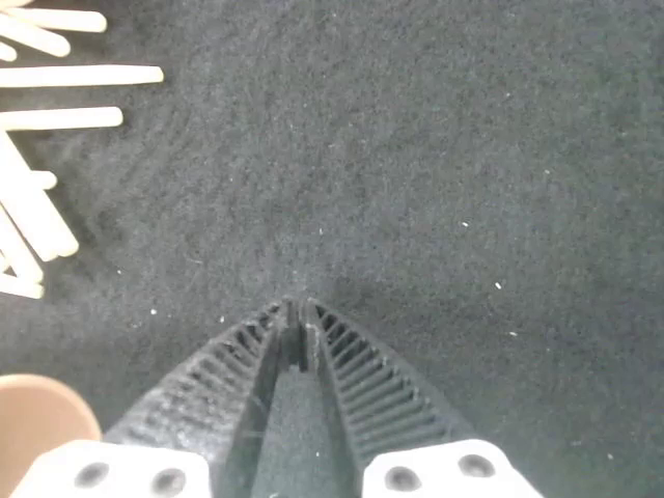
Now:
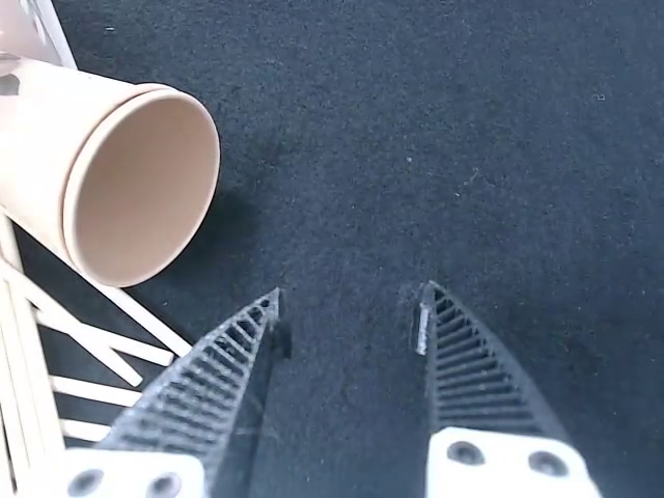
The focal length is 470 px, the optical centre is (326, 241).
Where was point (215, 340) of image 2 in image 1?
on the gripper
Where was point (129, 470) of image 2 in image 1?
on the gripper
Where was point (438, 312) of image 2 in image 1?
on the gripper
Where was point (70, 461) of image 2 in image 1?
on the gripper
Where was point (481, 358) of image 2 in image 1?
on the gripper
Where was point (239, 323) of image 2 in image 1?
on the gripper
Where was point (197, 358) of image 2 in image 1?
on the gripper
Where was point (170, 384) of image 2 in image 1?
on the gripper
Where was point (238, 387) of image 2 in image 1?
on the gripper
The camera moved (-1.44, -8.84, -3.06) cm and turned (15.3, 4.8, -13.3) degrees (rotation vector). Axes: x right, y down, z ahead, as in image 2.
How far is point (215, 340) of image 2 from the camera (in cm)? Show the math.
In image 1: it moves with the camera, so can't triangulate
Depth by eye ≈ 11.1 cm
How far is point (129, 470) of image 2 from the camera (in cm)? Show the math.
In image 1: it moves with the camera, so can't triangulate
Depth by eye ≈ 7.5 cm
